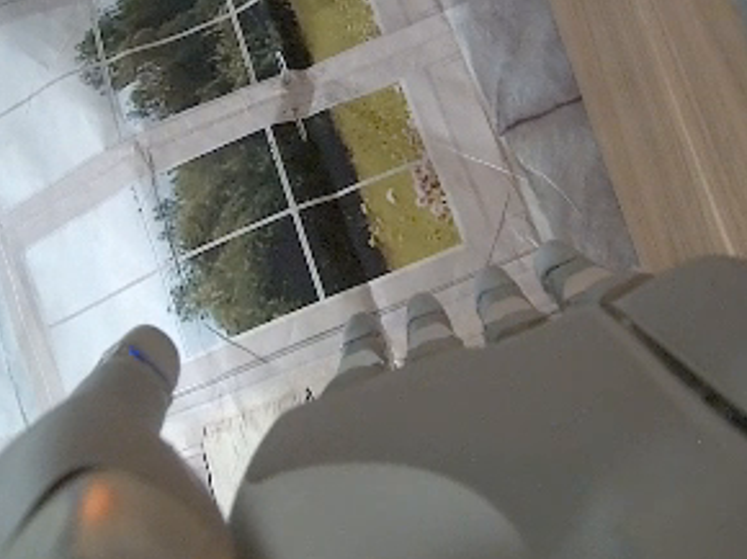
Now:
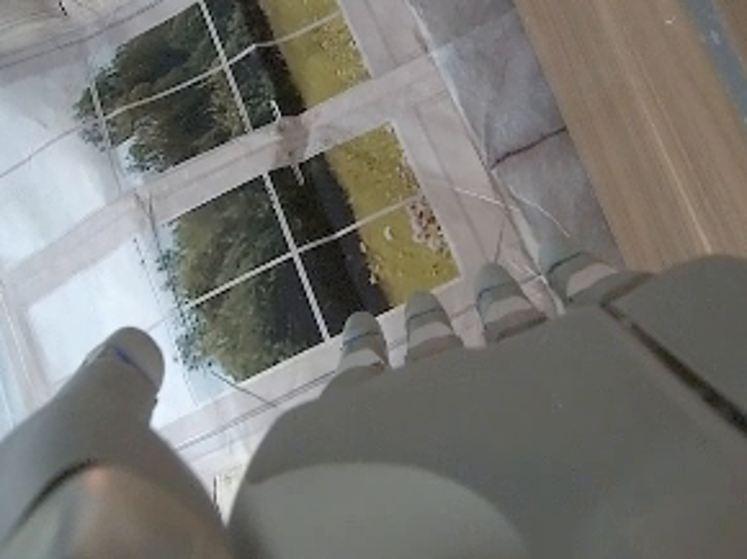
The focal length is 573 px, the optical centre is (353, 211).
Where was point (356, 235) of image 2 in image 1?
[358, 196]
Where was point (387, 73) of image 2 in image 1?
[399, 31]
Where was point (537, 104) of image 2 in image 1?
[552, 71]
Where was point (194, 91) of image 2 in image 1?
[199, 38]
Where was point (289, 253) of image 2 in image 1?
[288, 210]
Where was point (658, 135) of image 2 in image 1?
[677, 104]
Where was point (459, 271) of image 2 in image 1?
[461, 239]
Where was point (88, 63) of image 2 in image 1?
[93, 3]
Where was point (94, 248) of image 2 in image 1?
[91, 193]
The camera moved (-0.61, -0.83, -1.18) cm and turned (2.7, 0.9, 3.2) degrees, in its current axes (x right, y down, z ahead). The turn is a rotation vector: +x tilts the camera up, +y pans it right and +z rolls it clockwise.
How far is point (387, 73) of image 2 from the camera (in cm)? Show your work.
In image 1: (399, 31)
Lens distortion: small, but non-square pixels can throw off triangulation
Depth: about 53.6 cm
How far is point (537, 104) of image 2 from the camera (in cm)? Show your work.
In image 1: (552, 71)
Lens distortion: small, but non-square pixels can throw off triangulation
Depth: about 51.7 cm
